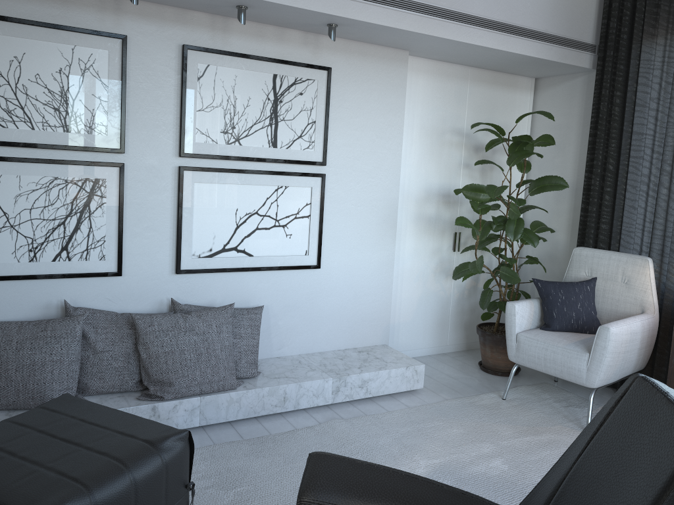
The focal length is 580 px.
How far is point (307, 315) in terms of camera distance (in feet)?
10.6

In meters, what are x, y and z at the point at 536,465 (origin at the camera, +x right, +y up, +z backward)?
(0.83, -0.99, -2.43)

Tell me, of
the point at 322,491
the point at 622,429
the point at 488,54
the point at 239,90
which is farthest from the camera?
the point at 488,54

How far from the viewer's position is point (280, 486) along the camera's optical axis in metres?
2.17

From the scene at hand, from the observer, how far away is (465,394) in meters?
3.20

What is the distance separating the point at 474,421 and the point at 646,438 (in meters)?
1.91

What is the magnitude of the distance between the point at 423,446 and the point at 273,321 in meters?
1.03

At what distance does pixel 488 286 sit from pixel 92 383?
2398 millimetres

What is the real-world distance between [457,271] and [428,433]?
3.74 ft

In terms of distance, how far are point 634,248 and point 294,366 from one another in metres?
1.98

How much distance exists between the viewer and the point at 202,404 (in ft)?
8.47

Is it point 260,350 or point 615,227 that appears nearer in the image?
point 260,350

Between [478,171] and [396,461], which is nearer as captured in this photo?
[396,461]

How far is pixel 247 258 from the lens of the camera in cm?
300

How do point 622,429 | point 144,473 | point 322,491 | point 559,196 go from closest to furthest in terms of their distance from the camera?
1. point 622,429
2. point 322,491
3. point 144,473
4. point 559,196

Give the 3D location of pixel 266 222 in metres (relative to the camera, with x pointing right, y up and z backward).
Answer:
(-0.36, 0.03, -3.03)

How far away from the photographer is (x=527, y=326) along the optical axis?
3147 mm

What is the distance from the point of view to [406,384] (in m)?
3.14

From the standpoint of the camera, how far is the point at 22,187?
2.46 m

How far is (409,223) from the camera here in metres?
3.64

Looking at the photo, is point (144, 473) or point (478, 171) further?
point (478, 171)

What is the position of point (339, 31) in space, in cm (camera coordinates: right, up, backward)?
(2, 101, -299)

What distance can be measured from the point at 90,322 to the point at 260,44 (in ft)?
5.08
